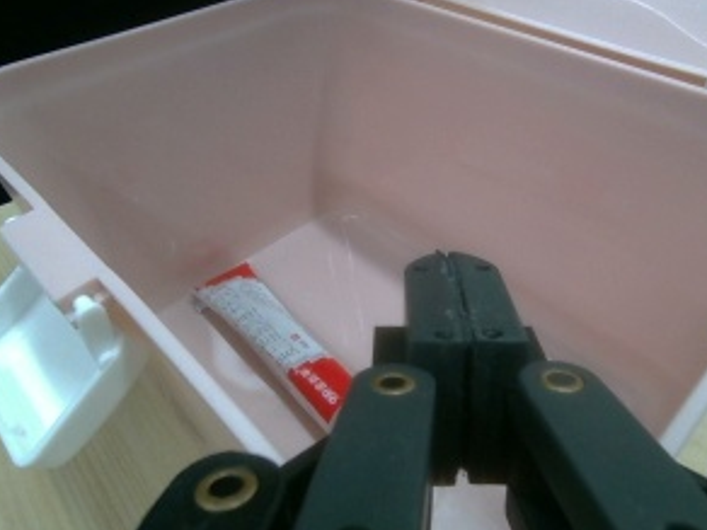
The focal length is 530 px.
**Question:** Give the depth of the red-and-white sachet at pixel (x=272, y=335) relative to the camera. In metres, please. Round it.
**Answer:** 0.24

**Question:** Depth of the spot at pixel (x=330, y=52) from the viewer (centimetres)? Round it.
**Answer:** 27

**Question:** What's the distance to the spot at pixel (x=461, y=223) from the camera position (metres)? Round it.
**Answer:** 0.26

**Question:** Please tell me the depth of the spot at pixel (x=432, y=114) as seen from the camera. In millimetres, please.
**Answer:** 244

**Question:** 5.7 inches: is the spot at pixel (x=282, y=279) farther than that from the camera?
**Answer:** Yes.

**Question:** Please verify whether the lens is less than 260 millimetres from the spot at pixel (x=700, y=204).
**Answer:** Yes.

